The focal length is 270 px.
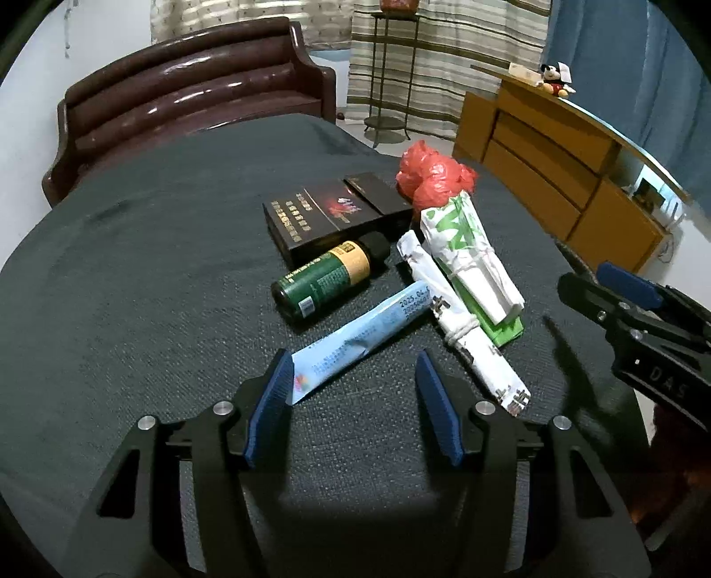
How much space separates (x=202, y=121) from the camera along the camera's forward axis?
3.874 feet

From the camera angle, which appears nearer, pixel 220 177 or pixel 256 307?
pixel 256 307

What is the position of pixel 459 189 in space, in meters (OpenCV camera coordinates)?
(0.067, -0.065, 0.164)

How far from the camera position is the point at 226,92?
131.0 centimetres

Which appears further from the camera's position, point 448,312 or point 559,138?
point 559,138

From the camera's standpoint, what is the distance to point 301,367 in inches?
4.67

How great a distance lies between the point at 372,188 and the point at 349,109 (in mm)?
2142

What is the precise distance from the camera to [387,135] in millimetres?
1673

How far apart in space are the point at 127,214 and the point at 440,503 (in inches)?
13.21

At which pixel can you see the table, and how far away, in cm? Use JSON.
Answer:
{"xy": [133, 266], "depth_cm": 15.9}

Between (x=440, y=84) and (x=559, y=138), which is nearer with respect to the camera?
(x=559, y=138)

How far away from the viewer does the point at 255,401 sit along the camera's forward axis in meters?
0.08

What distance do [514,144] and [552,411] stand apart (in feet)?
4.59

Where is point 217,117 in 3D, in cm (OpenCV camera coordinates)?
(-79.4, -97.2, 119.7)

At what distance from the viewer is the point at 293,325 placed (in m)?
0.14

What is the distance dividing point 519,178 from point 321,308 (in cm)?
138.7

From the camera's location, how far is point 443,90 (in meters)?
1.51

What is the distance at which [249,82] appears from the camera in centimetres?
134.4
